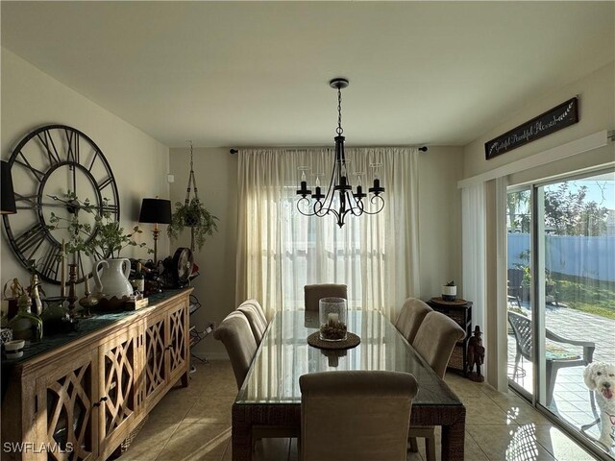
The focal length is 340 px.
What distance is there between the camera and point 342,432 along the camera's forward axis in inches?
52.5

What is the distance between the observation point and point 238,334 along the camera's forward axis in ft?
6.75

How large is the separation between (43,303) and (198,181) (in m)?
2.40

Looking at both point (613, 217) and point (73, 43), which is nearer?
point (73, 43)

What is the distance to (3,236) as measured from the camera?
6.30 ft

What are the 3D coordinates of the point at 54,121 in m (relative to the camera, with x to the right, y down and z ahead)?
(-1.73, -0.74, 2.31)

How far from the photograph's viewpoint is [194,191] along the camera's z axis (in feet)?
13.7

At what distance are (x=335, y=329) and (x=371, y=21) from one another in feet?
6.05

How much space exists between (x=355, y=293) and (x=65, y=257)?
9.56 ft

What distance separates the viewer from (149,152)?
3.72m

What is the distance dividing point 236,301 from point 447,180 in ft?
9.80

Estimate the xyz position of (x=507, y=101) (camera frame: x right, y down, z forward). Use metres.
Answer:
(1.63, -1.05, 2.77)

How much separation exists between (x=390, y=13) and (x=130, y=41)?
1396 millimetres

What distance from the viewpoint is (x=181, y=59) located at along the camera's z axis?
2.05 meters

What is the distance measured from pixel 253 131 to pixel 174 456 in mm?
2873

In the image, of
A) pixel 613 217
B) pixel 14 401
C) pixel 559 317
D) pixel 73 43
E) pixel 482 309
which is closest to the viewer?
pixel 14 401

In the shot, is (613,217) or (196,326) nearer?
(613,217)

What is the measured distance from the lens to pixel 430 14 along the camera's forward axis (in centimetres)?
165

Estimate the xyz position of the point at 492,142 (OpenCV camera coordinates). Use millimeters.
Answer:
(1884, -896, 3453)

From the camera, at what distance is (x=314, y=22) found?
67.2 inches

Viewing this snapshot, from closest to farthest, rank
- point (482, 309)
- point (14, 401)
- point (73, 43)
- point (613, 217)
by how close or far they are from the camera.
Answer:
1. point (14, 401)
2. point (73, 43)
3. point (613, 217)
4. point (482, 309)

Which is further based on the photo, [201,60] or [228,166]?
[228,166]

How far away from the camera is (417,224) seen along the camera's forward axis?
4098 millimetres
